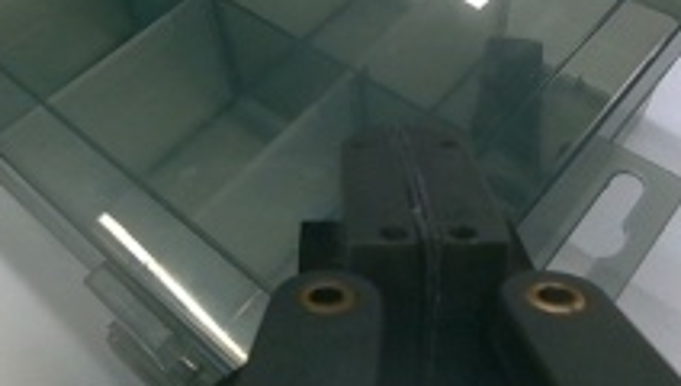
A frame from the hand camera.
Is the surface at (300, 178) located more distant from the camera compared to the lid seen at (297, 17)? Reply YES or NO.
NO
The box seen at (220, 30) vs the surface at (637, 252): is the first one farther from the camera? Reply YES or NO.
YES
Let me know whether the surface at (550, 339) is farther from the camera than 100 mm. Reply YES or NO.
NO
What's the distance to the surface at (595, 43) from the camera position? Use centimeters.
15
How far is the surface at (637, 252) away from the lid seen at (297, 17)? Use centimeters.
9
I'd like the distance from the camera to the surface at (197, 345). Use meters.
0.10
